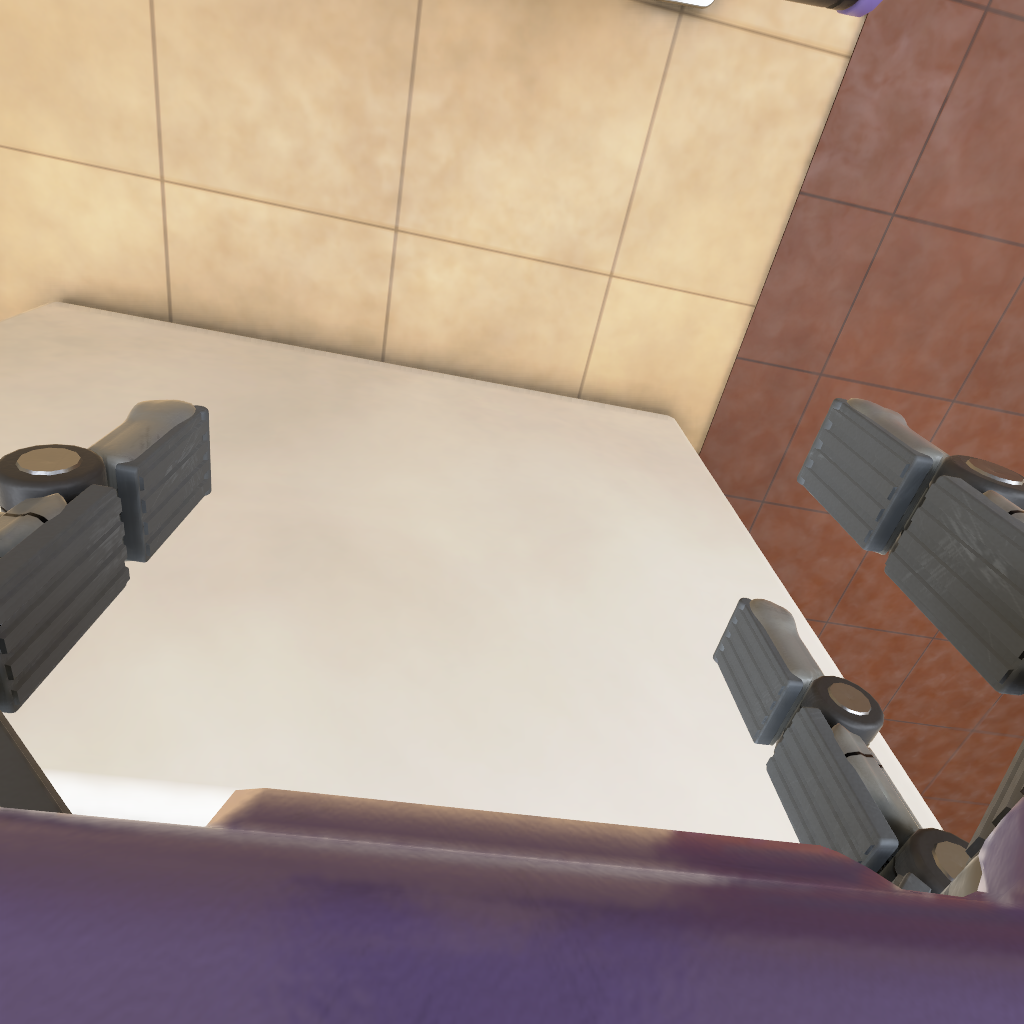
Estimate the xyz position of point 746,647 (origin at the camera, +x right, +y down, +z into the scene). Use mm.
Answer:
(57, 33, 155)

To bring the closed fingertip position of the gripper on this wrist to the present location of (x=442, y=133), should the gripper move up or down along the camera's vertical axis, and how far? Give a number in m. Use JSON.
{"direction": "up", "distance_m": 0.504}

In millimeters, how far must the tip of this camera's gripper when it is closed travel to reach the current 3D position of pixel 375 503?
503

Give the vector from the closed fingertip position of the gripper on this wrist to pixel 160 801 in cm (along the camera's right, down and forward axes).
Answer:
(-18.3, 15.6, 19.1)

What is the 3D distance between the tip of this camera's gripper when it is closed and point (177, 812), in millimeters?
305

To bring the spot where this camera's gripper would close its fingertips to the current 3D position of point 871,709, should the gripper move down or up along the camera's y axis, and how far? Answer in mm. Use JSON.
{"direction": "down", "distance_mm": 45}

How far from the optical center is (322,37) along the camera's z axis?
31.69 inches

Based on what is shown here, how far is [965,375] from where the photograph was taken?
104.6 centimetres

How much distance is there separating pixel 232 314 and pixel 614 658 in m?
0.802

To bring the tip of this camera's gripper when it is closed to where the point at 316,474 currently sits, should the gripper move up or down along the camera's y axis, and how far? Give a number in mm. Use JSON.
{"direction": "up", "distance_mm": 35}

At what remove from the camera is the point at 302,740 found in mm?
383

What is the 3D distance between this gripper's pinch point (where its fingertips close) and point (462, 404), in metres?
0.779

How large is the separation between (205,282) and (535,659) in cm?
79.8

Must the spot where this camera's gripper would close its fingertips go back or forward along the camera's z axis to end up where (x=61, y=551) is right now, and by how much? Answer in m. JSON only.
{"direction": "back", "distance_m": 0.057}

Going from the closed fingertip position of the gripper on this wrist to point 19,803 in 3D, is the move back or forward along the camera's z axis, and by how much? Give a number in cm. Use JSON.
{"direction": "back", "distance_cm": 8.9}

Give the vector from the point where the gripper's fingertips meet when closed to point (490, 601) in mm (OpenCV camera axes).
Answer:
(-16, 78, 388)

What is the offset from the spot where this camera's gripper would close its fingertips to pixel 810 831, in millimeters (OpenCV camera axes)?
(60, 65, -23)

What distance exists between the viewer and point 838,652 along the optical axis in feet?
4.410

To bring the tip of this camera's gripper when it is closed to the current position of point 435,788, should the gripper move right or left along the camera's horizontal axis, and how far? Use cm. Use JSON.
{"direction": "left", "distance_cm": 4.2}

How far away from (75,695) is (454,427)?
53.6cm
